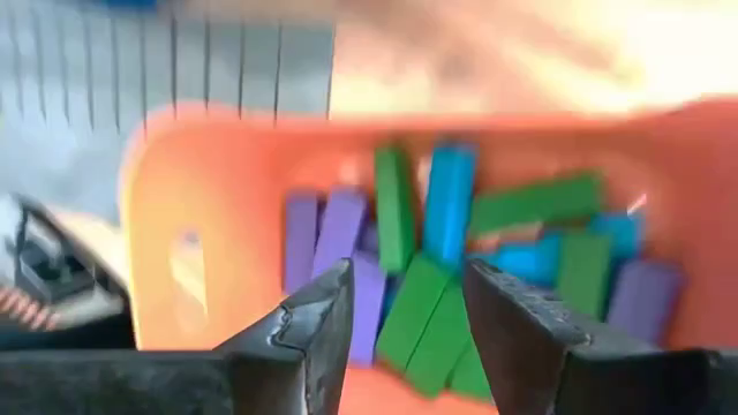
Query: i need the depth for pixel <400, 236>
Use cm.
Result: 23 cm
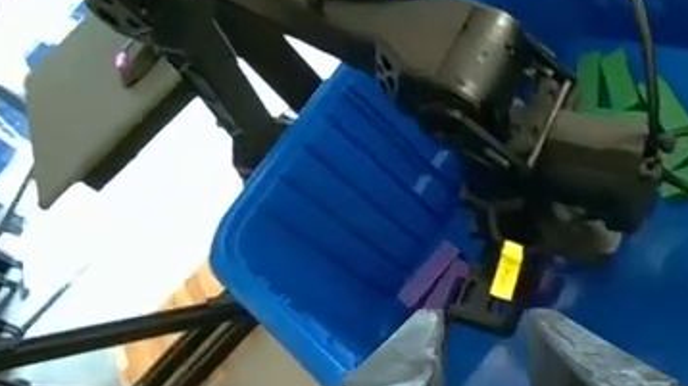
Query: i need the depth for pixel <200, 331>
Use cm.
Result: 77 cm
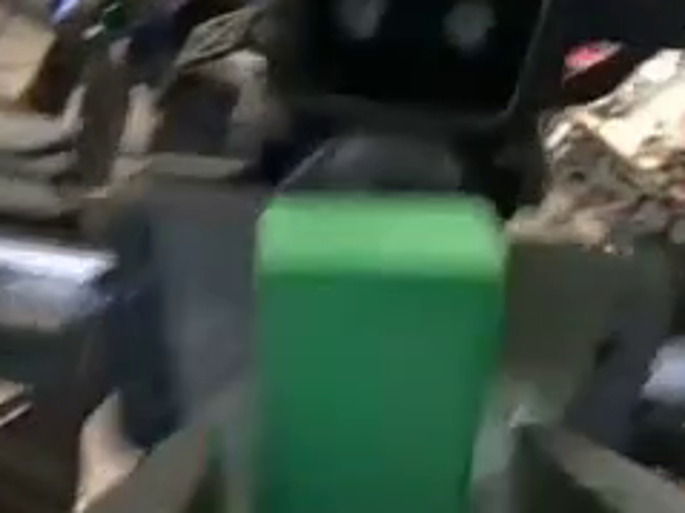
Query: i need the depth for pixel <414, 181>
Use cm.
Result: 18 cm
